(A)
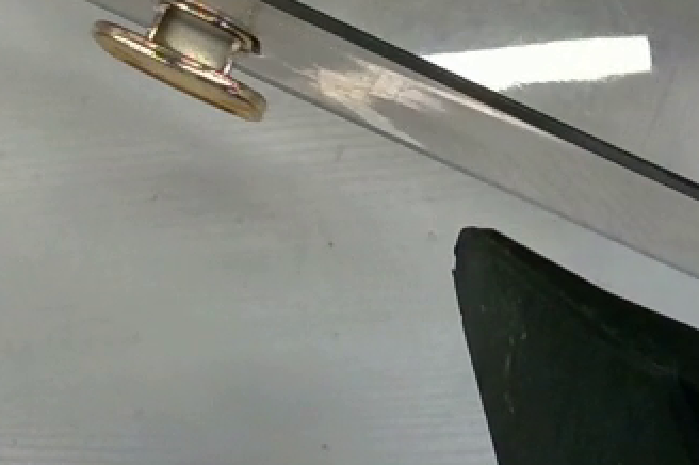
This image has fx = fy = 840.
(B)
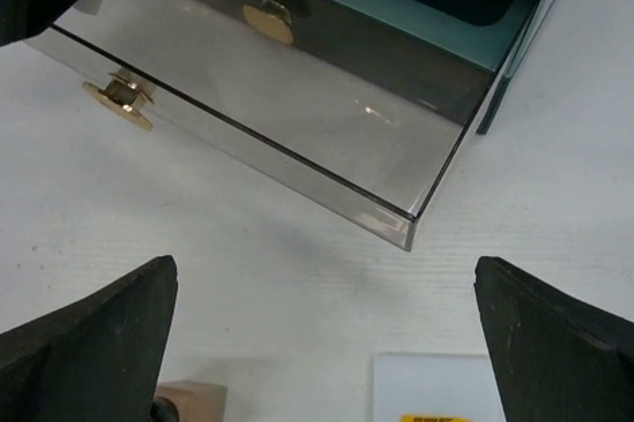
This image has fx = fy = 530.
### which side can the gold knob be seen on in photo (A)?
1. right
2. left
2

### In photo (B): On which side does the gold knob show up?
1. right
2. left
2

